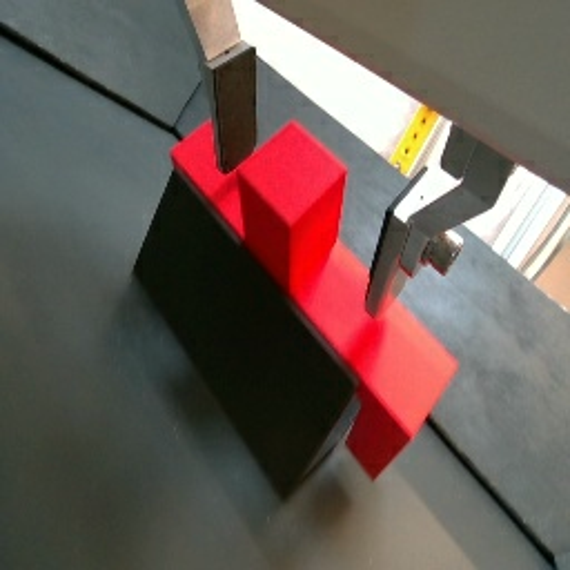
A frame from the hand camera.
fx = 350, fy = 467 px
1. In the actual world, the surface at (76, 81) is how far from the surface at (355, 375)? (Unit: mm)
402 millimeters
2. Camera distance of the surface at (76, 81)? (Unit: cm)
37.9 centimeters
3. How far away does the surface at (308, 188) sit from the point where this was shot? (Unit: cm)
12.7 centimeters
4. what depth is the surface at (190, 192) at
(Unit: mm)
170 millimeters
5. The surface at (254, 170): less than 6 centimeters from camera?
no
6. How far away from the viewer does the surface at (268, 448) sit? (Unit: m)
0.145 meters
